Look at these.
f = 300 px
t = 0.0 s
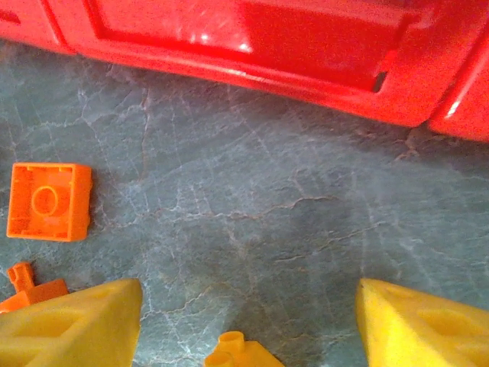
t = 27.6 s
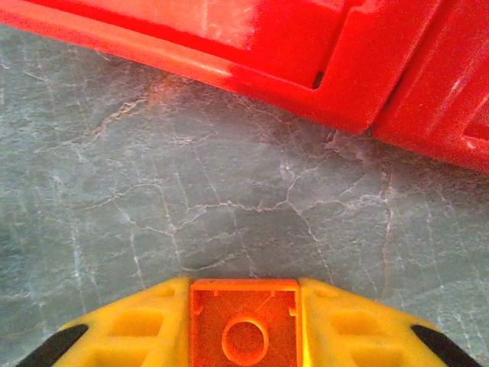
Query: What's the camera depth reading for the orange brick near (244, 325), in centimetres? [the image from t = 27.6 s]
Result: 8.4 cm
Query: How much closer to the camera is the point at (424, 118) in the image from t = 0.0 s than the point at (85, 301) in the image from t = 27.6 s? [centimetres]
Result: 2.3 cm
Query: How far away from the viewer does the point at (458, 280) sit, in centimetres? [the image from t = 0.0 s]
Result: 10.3 cm
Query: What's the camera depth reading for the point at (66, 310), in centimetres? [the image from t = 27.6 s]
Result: 10.1 cm
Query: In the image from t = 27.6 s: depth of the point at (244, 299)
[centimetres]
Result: 8.4 cm
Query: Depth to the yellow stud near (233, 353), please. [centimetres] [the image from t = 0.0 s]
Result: 10.8 cm
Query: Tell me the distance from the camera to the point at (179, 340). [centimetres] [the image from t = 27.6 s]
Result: 7.3 cm
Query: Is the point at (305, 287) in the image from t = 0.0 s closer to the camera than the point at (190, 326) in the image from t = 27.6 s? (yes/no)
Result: no
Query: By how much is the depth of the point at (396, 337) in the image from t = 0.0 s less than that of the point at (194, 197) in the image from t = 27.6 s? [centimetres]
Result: 3.3 cm
